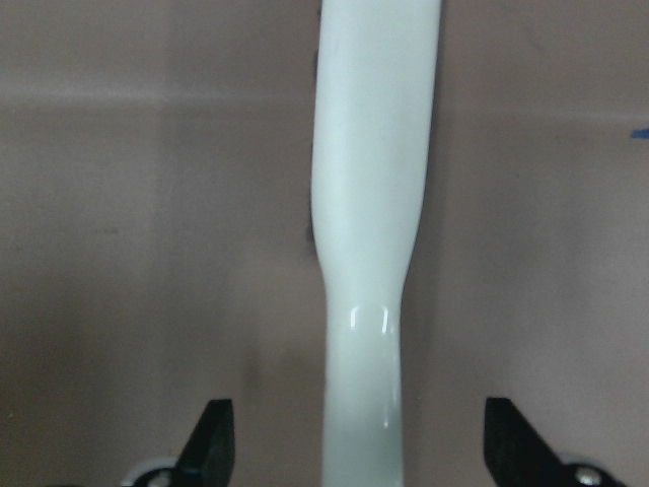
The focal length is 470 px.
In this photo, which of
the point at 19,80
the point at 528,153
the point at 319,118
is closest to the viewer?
the point at 319,118

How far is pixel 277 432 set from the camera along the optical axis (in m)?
0.206

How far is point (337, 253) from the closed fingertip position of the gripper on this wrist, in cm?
5.6

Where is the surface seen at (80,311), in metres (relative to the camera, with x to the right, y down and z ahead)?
(-0.102, 0.028, 0.194)

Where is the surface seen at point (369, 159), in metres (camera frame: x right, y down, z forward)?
(0.014, -0.028, 0.153)

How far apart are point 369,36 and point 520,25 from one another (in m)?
0.105

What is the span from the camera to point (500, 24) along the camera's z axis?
213 mm

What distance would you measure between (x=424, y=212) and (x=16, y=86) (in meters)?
0.177

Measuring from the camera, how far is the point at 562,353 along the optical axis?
0.221 meters

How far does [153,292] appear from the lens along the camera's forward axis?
19.8 cm

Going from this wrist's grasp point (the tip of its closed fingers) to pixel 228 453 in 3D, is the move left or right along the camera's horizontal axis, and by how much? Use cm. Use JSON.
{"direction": "left", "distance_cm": 4.2}

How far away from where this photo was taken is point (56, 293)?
0.193 meters

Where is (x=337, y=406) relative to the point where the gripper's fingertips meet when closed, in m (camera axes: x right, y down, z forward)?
(-0.009, 0.005, 0.021)

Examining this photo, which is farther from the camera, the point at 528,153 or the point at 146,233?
the point at 528,153

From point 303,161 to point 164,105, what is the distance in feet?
0.204

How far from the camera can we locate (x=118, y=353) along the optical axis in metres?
0.197

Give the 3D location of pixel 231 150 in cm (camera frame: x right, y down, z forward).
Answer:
(-4.1, -4.0, 20.0)

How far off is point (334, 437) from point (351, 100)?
127mm

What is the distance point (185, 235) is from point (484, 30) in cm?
16.1

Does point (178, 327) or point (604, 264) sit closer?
point (178, 327)

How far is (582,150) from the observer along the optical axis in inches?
8.66

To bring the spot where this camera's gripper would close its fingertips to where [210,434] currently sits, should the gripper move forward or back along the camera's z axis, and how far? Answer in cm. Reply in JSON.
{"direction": "back", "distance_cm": 3.5}

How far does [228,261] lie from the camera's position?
0.201 meters

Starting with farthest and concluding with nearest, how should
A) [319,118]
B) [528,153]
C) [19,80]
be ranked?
[528,153], [19,80], [319,118]

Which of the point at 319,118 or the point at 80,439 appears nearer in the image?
the point at 319,118

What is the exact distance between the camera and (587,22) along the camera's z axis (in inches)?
8.61

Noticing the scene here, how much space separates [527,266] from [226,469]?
0.157m
